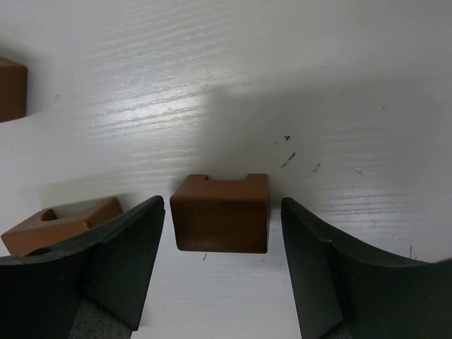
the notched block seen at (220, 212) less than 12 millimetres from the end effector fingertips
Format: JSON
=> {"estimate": false}
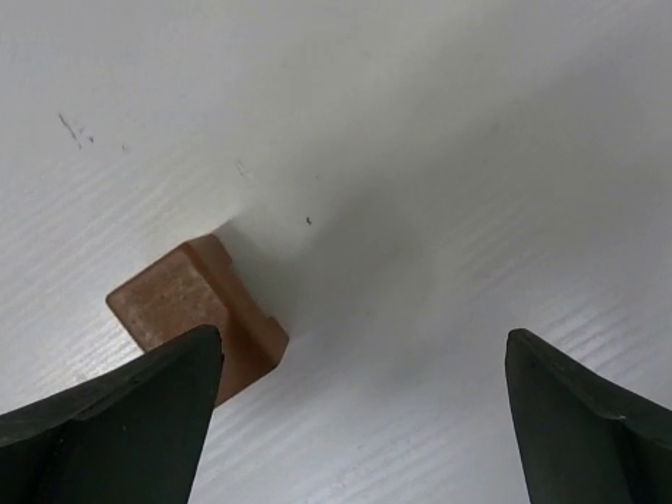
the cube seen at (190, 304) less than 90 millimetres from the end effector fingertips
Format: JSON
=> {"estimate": true}
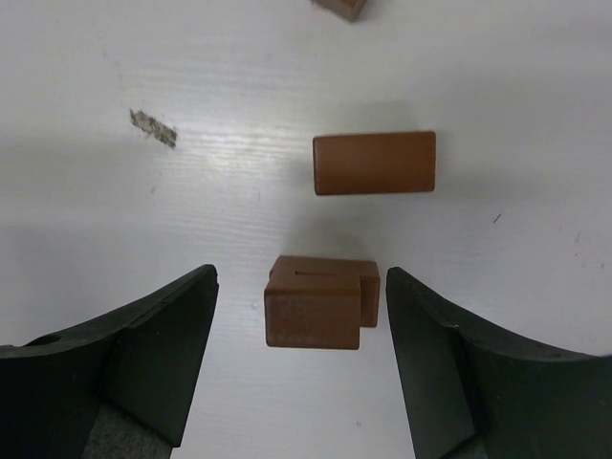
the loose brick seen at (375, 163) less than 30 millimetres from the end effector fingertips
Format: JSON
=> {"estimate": false}
